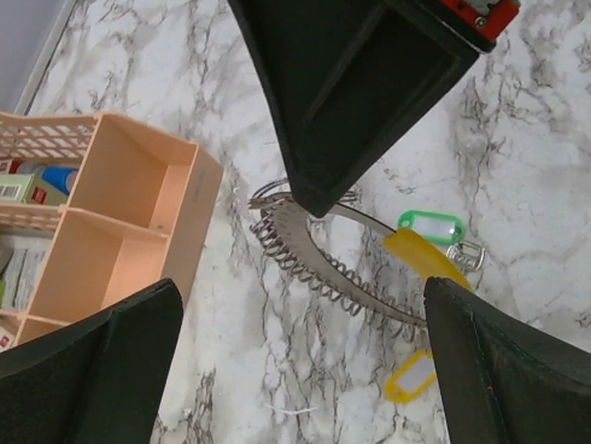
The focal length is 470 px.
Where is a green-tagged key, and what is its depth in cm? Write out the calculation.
Location: (439, 228)
Opposite edges: (398, 222), (464, 233)
Size in the image = sqrt((464 - 398)^2 + (233 - 222)^2) = 67 px
Real size ≈ 4.9 cm
Depth = focal length * real size / size in the image = 470 * 4.9 / 67 = 34.4 cm
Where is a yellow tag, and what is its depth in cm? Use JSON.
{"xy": [415, 374], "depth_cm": 31.2}
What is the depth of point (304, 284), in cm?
36.1
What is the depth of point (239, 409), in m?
0.34
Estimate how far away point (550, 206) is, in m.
0.33
